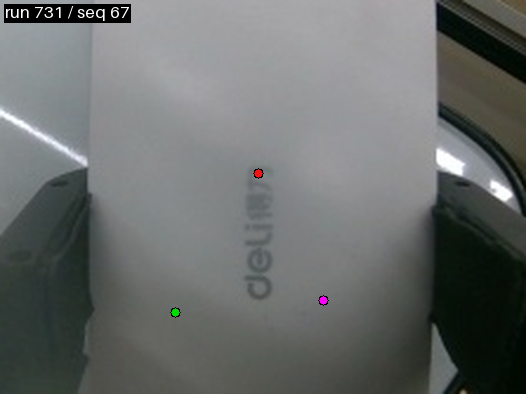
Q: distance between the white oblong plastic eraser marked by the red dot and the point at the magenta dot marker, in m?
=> 0.024 metres
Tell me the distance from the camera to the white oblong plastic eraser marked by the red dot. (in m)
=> 0.088 metres
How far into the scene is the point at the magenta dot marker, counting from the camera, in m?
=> 0.088 metres
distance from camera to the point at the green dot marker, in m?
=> 0.086 metres
